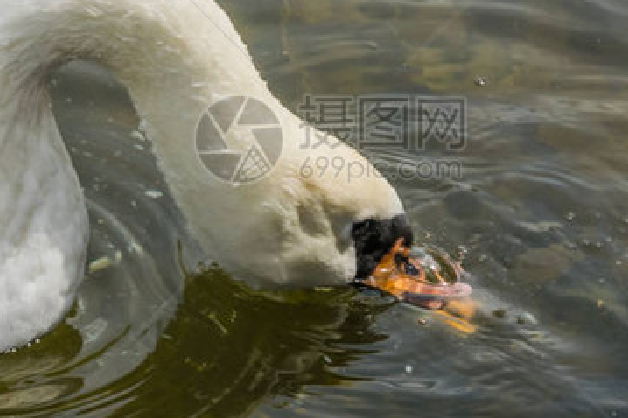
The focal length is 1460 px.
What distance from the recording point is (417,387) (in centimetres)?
427

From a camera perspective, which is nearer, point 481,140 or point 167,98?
point 167,98

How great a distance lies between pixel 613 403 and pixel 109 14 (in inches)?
71.2

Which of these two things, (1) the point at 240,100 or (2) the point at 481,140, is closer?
(1) the point at 240,100

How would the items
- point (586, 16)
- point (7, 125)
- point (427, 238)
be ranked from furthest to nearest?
point (586, 16) > point (427, 238) > point (7, 125)

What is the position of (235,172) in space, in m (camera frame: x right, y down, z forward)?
(-0.22, -0.10, 4.06)

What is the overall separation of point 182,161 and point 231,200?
0.57ft

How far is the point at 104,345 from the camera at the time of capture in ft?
14.3

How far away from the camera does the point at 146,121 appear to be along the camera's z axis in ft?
13.5

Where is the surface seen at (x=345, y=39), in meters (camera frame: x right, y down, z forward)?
(0.12, -0.66, 5.68)

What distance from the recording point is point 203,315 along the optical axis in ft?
14.8

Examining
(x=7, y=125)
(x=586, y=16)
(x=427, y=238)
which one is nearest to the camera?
(x=7, y=125)

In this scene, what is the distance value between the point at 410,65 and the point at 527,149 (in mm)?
649

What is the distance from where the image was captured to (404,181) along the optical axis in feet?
16.6

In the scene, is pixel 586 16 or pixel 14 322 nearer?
pixel 14 322

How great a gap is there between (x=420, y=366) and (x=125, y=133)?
145cm

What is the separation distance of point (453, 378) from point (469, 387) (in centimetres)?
6

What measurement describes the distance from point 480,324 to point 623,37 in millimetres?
1788

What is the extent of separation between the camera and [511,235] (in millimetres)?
4834

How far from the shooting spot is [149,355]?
14.3 feet

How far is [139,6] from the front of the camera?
12.5ft

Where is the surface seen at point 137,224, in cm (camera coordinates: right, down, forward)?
(-58, 5, 479)

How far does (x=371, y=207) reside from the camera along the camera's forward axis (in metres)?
4.19
